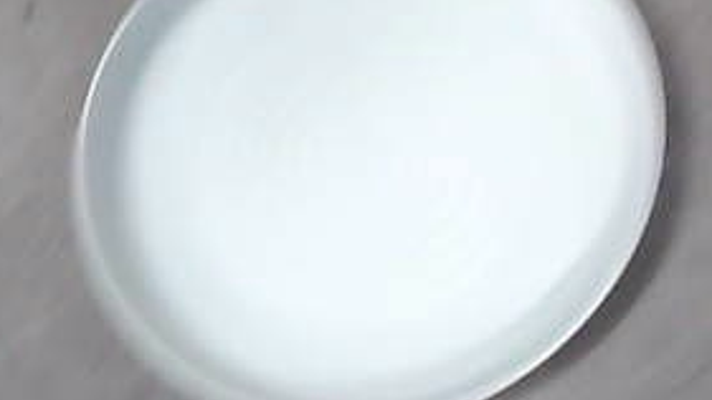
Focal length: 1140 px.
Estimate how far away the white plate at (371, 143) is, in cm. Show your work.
Real span ≈ 18.7 cm
Opposite edges: (77, 153), (662, 153)
Span in the image = 662 − 77 = 585 px
Depth = focal length × real span ÷ span in the image = 1140 × 18.7 ÷ 585 = 36.4 cm
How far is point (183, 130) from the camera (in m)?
0.39
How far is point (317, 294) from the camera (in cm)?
36.5
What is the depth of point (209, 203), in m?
0.38
